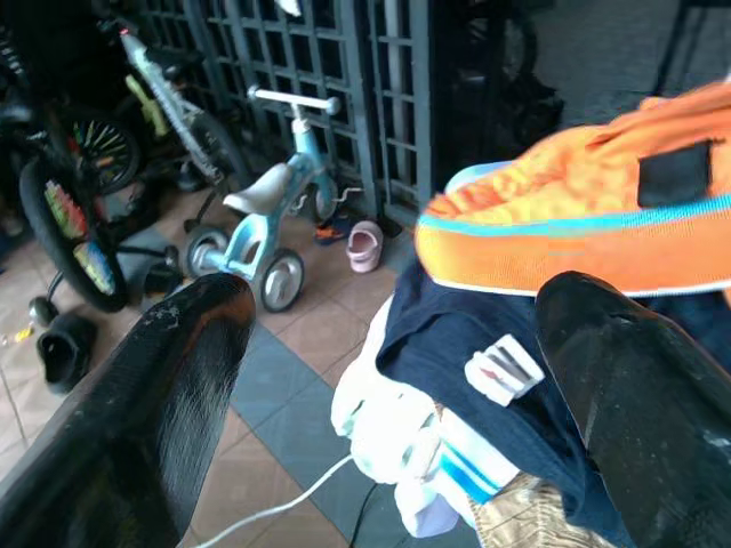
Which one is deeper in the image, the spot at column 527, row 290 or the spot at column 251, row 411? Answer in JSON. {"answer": "spot at column 251, row 411"}
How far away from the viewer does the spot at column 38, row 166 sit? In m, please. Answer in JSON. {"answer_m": 1.095}
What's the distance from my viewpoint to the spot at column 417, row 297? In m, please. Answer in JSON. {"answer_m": 0.304}
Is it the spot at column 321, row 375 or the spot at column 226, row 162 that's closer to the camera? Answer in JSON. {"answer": "spot at column 321, row 375"}
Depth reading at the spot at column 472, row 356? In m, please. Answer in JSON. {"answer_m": 0.257}
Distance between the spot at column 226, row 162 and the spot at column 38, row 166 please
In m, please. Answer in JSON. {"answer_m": 0.469}
